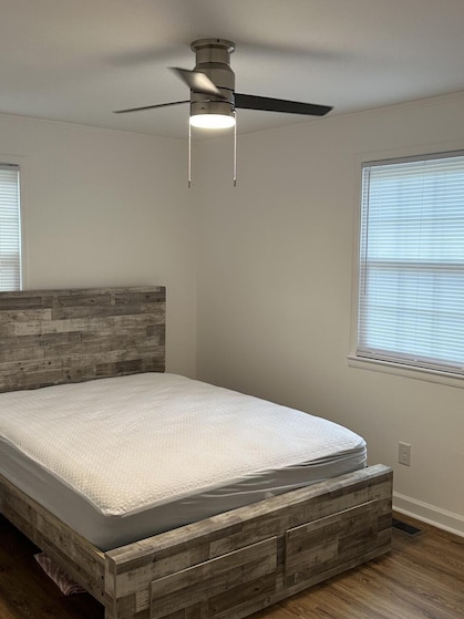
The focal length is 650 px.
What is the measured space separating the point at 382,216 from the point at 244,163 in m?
1.35

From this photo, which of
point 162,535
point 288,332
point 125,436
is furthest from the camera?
point 288,332

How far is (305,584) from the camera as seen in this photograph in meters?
2.98

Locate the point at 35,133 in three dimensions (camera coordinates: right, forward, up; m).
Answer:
(-1.32, 4.36, 1.19)

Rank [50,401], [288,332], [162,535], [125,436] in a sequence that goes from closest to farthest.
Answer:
[162,535]
[125,436]
[50,401]
[288,332]

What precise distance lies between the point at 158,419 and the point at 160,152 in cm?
238

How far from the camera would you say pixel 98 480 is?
8.63ft

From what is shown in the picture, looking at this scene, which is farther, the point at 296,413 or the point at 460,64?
the point at 296,413

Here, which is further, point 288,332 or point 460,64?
point 288,332

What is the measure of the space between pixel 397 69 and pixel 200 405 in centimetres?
208

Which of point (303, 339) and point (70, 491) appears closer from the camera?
point (70, 491)

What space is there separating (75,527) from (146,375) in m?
2.02

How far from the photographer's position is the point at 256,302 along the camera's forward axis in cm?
480

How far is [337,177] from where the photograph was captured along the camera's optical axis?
4.15 metres

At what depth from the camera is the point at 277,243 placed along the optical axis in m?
4.61

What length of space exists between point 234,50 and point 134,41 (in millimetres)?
405

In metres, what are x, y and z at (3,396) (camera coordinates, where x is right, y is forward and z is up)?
(-1.40, 4.00, -0.53)

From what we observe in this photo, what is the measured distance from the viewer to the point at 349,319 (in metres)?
4.13

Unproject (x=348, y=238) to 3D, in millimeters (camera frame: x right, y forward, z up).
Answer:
(741, 4107, 452)

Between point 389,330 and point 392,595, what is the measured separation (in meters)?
1.53

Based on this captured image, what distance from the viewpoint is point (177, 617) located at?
2532 millimetres

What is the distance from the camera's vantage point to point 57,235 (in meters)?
4.52

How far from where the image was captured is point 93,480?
8.66 feet
